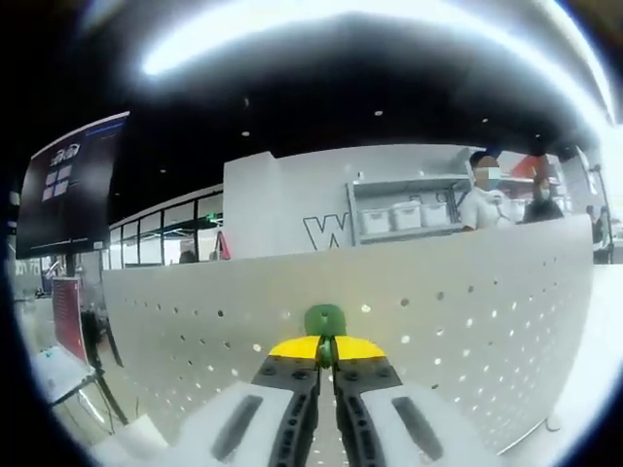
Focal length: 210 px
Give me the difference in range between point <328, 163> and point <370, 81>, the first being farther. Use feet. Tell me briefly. 3.7 feet.
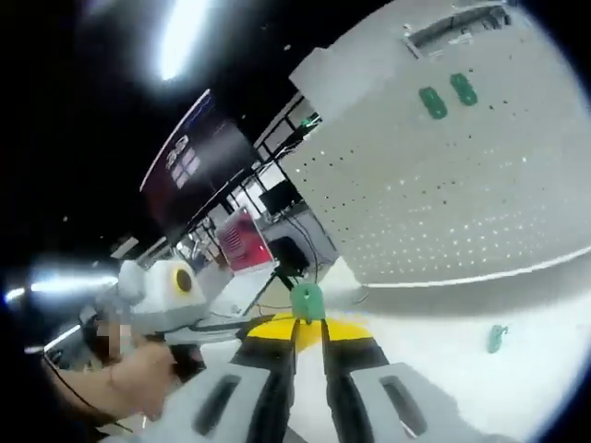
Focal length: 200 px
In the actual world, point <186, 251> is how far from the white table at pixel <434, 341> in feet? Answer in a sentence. My estimate is 19.7 feet.
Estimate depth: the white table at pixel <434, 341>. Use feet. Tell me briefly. Somewhere near 0.8 feet.
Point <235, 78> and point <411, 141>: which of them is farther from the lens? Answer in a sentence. Point <235, 78> sits farther back.
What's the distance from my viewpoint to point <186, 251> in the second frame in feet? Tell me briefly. Maybe 16.0 feet.
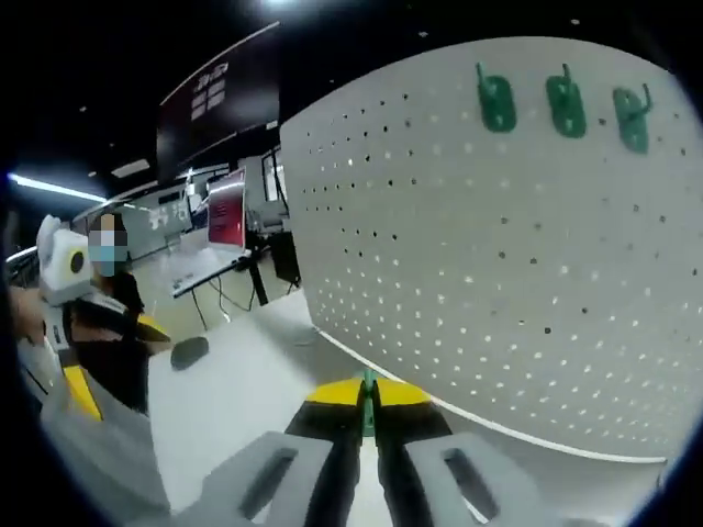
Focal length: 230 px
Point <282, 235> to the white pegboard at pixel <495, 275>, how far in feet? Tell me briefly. Roughly 8.7 feet.
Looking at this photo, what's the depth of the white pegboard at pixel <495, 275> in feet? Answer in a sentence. It's 0.5 feet away.
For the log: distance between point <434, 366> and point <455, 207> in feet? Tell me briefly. Just about 0.6 feet.
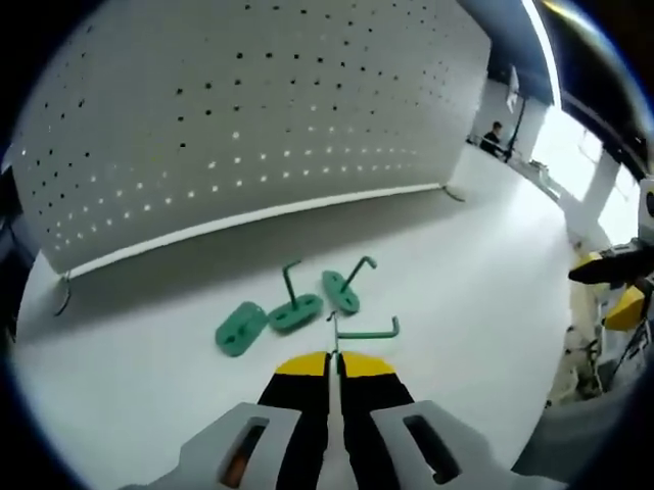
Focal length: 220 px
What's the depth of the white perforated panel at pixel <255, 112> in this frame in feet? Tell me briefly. Estimated at 0.5 feet.
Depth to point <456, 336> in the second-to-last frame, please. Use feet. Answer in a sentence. It's about 0.7 feet away.
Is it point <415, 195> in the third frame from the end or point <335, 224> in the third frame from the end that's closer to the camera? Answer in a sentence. The closer one is point <415, 195> in the third frame from the end.
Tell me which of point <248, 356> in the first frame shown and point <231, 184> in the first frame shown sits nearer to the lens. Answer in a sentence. That's point <248, 356> in the first frame shown.
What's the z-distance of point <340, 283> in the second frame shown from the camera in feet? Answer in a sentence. I'd say 1.9 feet.
